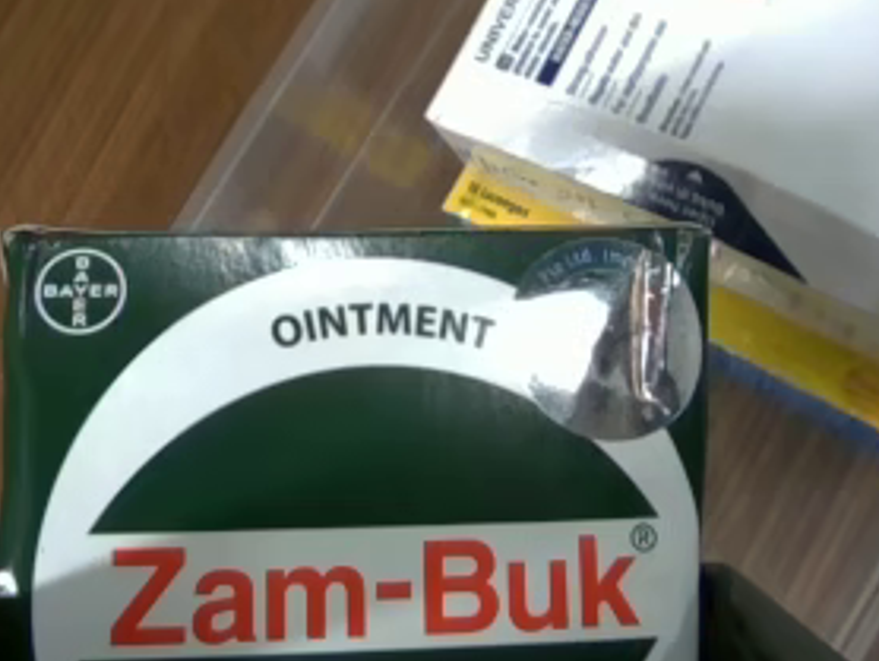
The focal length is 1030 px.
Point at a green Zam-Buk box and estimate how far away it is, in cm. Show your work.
Position in the image: (346, 567)
Edges: (1, 523), (700, 523)
Size in the image = 700 - 1 = 699 px
True size: about 5.7 cm
Distance = focal length * true size / size in the image = 1030 * 5.7 / 699 = 8.4 cm
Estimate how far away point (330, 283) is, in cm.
8.6
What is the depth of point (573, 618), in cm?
8.4
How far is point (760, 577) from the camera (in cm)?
22.5
